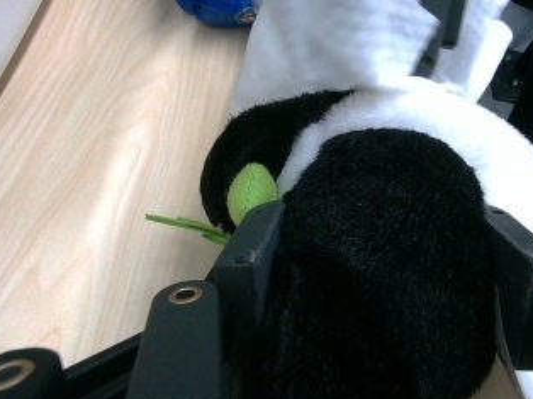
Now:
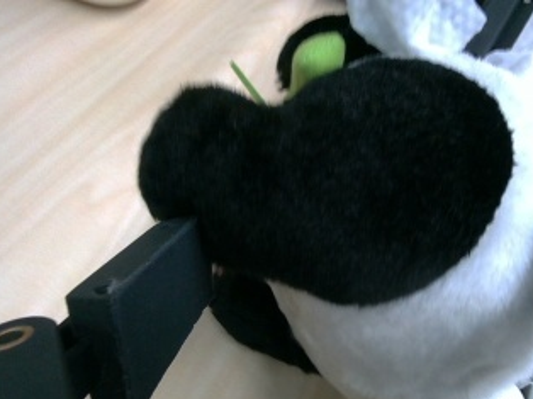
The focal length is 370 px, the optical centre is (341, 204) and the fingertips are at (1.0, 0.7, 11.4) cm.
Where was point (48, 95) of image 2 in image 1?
out of view
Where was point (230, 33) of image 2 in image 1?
[111, 108]
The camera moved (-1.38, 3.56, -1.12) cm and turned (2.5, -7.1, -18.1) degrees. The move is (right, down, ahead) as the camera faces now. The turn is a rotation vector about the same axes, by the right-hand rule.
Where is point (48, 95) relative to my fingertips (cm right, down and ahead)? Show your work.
In image 1: out of view, so can't triangulate
Depth by eye ≈ 21.8 cm
Right of the camera ≈ -17.5 cm
Down from the camera ≈ -6.5 cm
From the fingertips = (right, down, depth) − fingertips = (-17.5, -6.5, 21.8) − (1.0, 0.7, 11.4) = (-18.5, -7.2, 10.4) cm
Between the fingers? no
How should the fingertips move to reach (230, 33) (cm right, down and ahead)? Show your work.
In image 1: (111, 108)
Lens distortion: small
With the camera's turn undone = (111, 108) rotated by (-2.5, 7.1, 18.1) degrees = (207, 75)
Parallax in y = 75 − 33 = 42 px
Pixels from centre = 75 − 204 = -129 px
Depth = (focal length × move down − pixels from centre × move ahead) / parallax = (370 × 3.56 − (-129) × (-1.12)) / 42 = (1317.2 − 144.48) / 42 = 1172.72 / 42 = 27.9 cm
Right of the camera = (x − centre x) × depth / focal length = (230 − 341) × 27.9 / 370 = -8.4 cm
Down from the camera = (y − centre y) × depth / focal length = (33 − 204) × 27.9 / 370 = -12.9 cm
From the fingertips = (right, down, depth) − fingertips = (-8.4, -12.9, 27.9) − (1.0, 0.7, 11.4) = (-9.4, -13.6, 16.5) cm
Between the fingers? no
